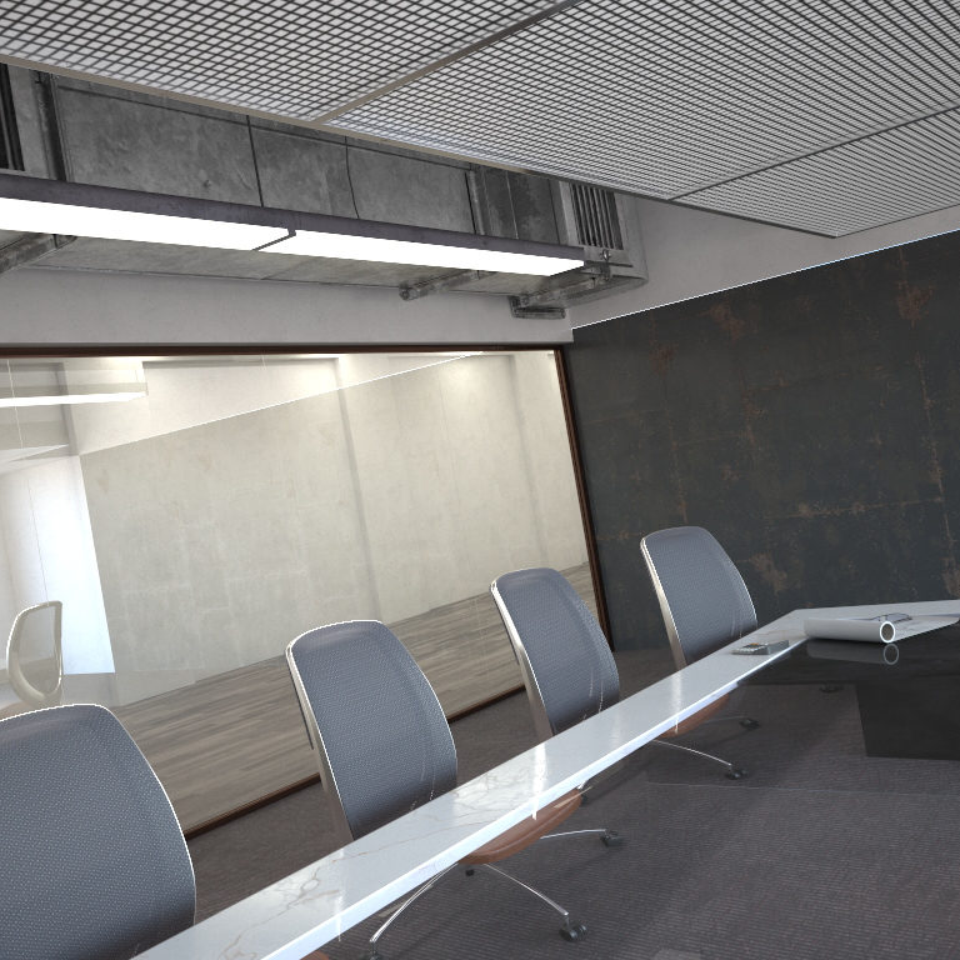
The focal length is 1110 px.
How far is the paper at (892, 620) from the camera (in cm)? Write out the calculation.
Opposite edges: (804, 632), (957, 621)
Actual size ≈ 53.8 cm
Size in pixels = √((957 − 804)² + (632 − 621)²) = 153 px
Depth = focal length × actual size ÷ size in pixels = 1110 × 53.8 ÷ 153 = 390.3 cm
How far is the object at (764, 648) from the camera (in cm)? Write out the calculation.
Opposite edges: (733, 652), (789, 646)
Actual size ≈ 19.8 cm
Size in pixels = √((789 − 733)² + (652 − 646)²) = 56 px
Depth = focal length × actual size ÷ size in pixels = 1110 × 19.8 ÷ 56 = 392.5 cm
